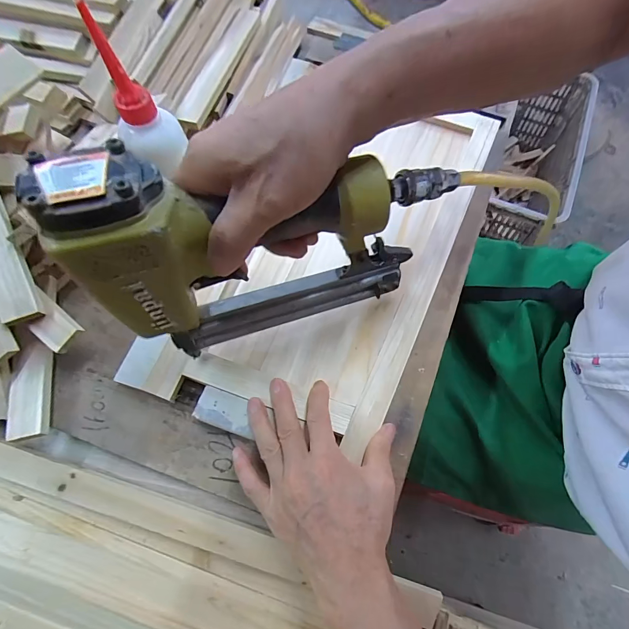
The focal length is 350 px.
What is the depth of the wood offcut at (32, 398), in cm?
30.2
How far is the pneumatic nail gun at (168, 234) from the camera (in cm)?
24.4
